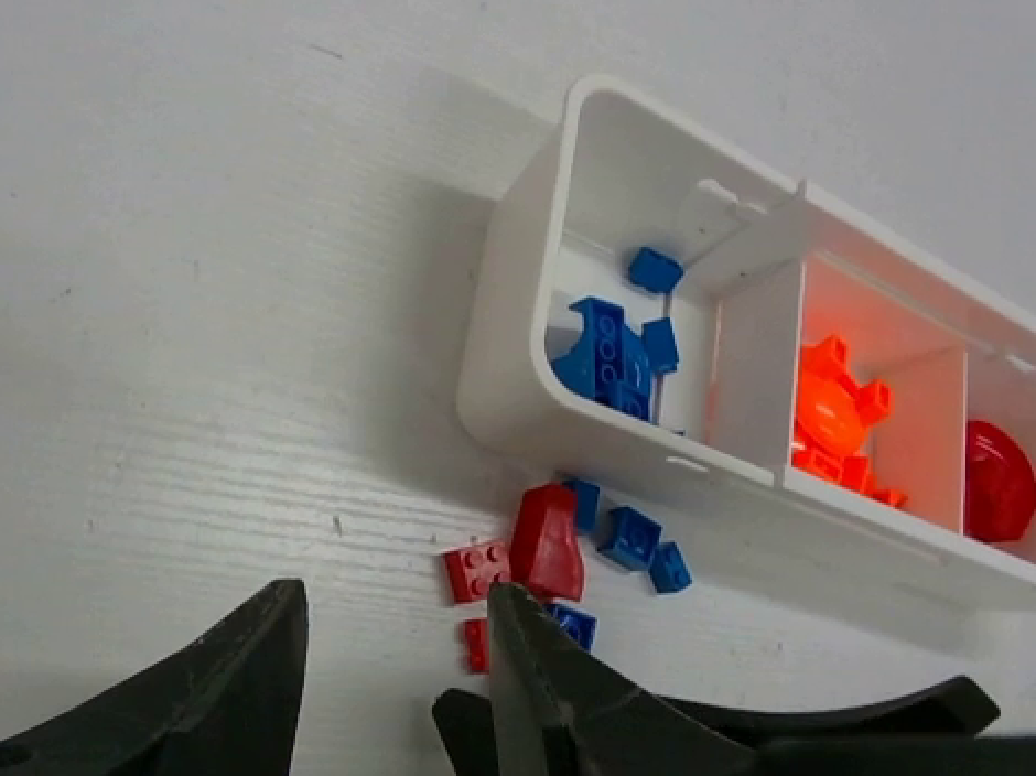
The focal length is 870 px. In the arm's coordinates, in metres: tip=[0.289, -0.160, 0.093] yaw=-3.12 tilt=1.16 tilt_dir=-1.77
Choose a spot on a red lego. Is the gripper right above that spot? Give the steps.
Red lego: pixel (547, 561)
Going straight down, the gripper lands at: (271, 634)
Error right in the image ≈ 0.079 m
Error up in the image ≈ 0.022 m
Image right, in the arm's axes = (cos(yaw), sin(yaw)) = (cos(-3.12), sin(-3.12)) = (-1.000, -0.022)
Image up, in the arm's axes = (-sin(yaw), cos(yaw)) = (0.022, -1.000)
Move = error right * image right + error up * image up = 0.079 * (-1.000, -0.022) + 0.022 * (0.022, -1.000) = (-0.079, -0.024) m
Target = tip + move = (0.289, -0.160) + (-0.079, -0.024) = (0.210, -0.184) m
Distance to move = sqrt((-0.079)^2 + (-0.024)^2) = 0.083 m
Lined up (within 0.02 m)? 0.083 >= 0.02, so no
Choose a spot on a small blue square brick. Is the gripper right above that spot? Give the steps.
Small blue square brick: pixel (635, 536)
Going straight down, the gripper lands at: (271, 634)
Error right in the image ≈ 0.118 m
Error up in the image ≈ 0.033 m
Image right, in the arm's axes = (cos(yaw), sin(yaw)) = (cos(-3.12), sin(-3.12)) = (-1.000, -0.022)
Image up, in the arm's axes = (-sin(yaw), cos(yaw)) = (0.022, -1.000)
Move = error right * image right + error up * image up = 0.118 * (-1.000, -0.022) + 0.033 * (0.022, -1.000) = (-0.117, -0.036) m
Target = tip + move = (0.289, -0.160) + (-0.117, -0.036) = (0.172, -0.196) m
Distance to move = sqrt((-0.117)^2 + (-0.036)^2) = 0.122 m
Lined up (within 0.02 m)? 0.122 >= 0.02, so no
